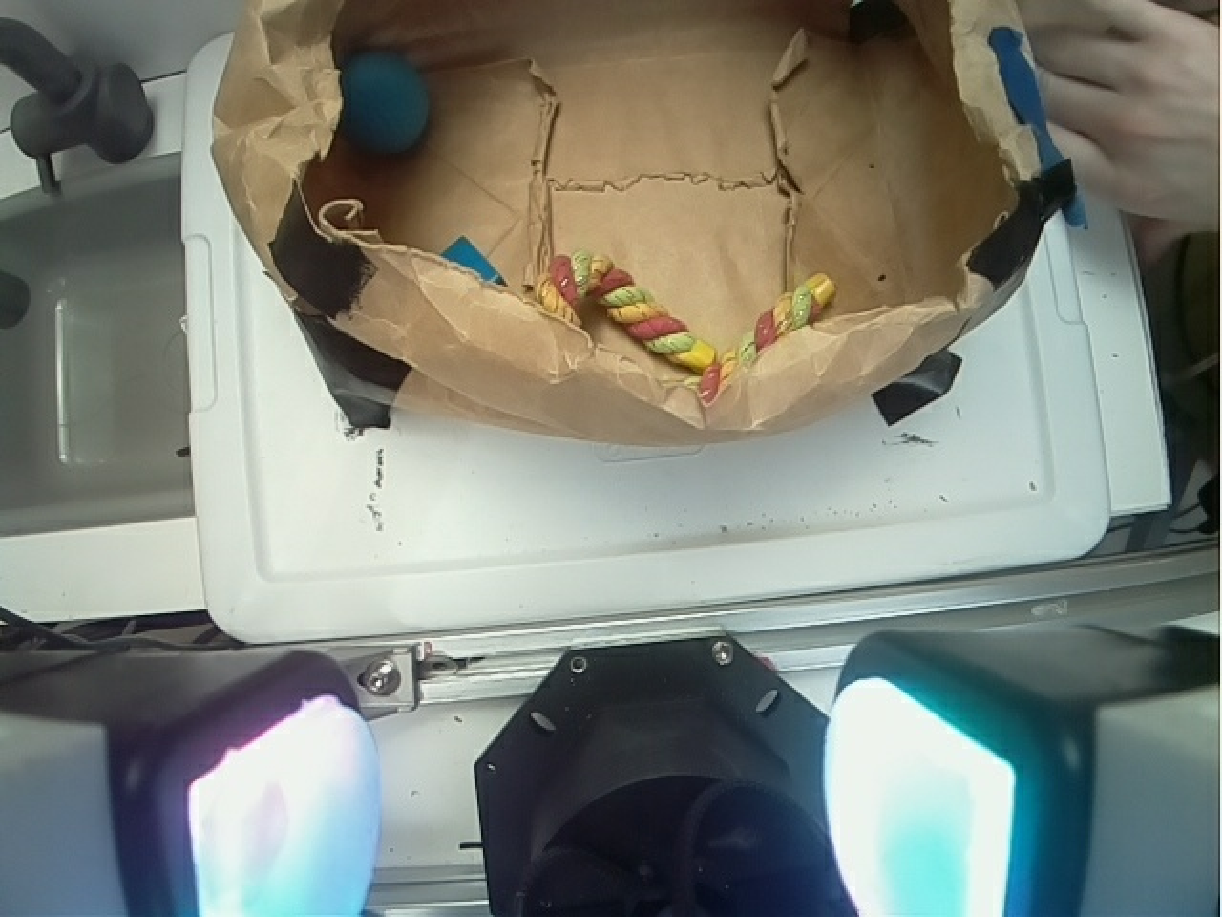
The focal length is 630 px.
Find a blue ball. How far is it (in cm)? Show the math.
Position in the image: (384, 115)
Edges: (384, 52), (384, 153)
Apparent size = 153 - 52 = 101 px
Physical size ≈ 4.1 cm
Depth = focal length × physical size / apparent size = 630 × 4.1 / 101 = 25.6 cm
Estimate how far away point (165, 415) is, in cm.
29.6
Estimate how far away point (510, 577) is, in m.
0.266
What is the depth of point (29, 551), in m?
0.282
